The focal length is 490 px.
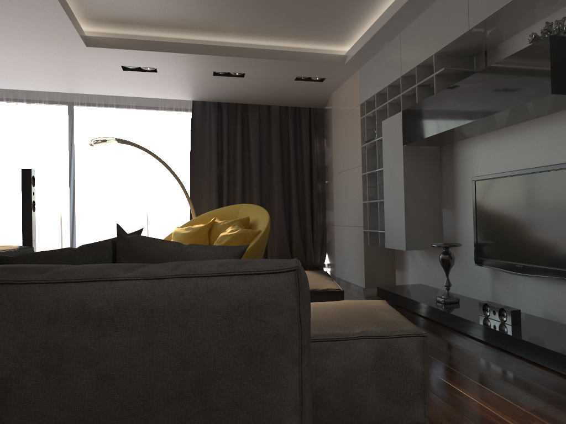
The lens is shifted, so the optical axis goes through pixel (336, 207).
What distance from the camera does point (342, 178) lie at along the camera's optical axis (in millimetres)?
6231

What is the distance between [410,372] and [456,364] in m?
0.96

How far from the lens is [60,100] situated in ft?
21.8

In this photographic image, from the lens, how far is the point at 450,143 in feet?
14.4

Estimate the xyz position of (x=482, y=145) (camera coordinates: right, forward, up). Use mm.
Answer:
(1172, 3907, 496)

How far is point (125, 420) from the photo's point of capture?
4.47 ft

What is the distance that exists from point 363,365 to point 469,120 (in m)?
2.16

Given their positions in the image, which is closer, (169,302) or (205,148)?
(169,302)

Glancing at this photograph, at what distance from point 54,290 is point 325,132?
6360 mm

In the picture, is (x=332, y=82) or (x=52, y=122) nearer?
(x=332, y=82)

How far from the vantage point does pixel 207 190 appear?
7.02 metres

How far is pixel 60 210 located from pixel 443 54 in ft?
18.0

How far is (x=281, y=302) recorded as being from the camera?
1466mm

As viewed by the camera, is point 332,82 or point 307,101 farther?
point 307,101

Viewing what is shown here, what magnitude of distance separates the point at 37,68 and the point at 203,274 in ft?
16.5

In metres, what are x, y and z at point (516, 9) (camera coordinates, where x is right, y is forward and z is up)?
(1.13, 3.04, 1.24)

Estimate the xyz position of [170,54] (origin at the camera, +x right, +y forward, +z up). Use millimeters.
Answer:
(-1672, 4904, 1543)

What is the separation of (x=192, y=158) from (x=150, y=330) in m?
5.83

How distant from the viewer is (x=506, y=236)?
3409 millimetres

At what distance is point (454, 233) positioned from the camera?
4.34 meters

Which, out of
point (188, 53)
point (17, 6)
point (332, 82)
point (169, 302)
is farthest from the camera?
point (332, 82)

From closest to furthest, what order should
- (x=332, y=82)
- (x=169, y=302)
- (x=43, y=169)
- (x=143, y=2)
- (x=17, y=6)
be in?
(x=169, y=302) → (x=17, y=6) → (x=143, y=2) → (x=332, y=82) → (x=43, y=169)

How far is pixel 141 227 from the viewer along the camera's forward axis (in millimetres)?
7005
